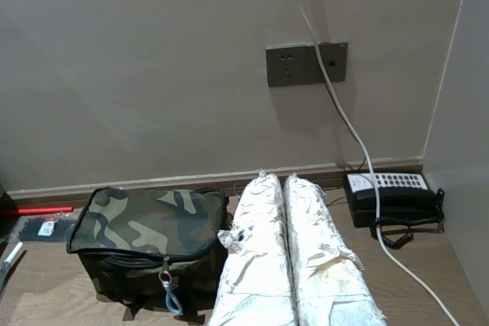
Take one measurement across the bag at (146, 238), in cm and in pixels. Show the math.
Real size ~ 25.6 cm
Edge pixels: (145, 303), (147, 189)
Size in the image = sqrt((147 - 145)**2 + (303 - 189)**2) = 114 px
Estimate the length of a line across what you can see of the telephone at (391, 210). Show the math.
Real size ~ 21.7 cm
Edge pixels: (350, 210), (442, 210)
Size in the image = 442 - 350 = 92 px
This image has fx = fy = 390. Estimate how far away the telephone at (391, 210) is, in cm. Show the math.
Distance from the camera = focal length * real size / size in the image = 390 * 21.7 / 92 = 92.0 cm
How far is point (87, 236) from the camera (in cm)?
80.9
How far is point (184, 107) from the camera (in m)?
0.931
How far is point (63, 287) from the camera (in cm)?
94.5
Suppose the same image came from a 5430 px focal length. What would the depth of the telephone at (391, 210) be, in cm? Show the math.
Distance from the camera = focal length * real size / size in the image = 5430 * 21.7 / 92 = 1280.8 cm
